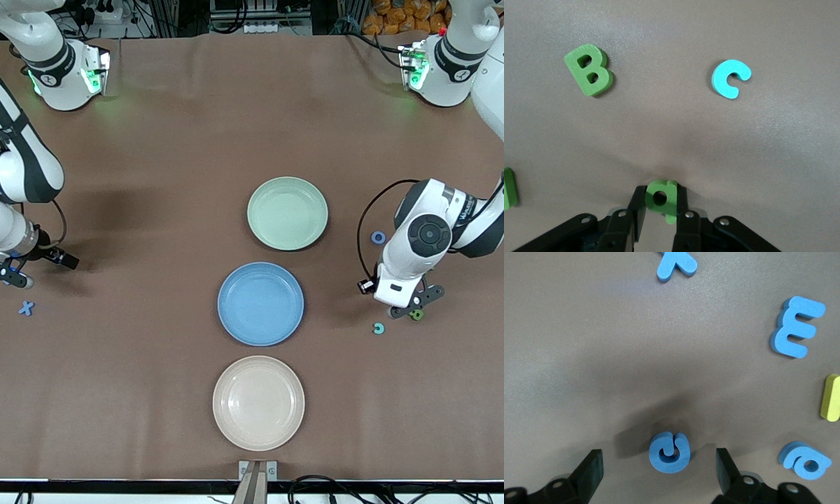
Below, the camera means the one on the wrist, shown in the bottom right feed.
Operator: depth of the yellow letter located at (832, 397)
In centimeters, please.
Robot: 14.0 centimeters
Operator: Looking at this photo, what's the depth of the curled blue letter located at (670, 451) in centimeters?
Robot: 14.9 centimeters
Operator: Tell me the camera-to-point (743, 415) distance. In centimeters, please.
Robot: 15.0 centimeters
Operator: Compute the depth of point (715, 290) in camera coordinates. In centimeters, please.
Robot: 13.2 centimeters
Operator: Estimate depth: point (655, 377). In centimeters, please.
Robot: 14.5 centimeters
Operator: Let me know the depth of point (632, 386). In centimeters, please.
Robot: 14.6 centimeters
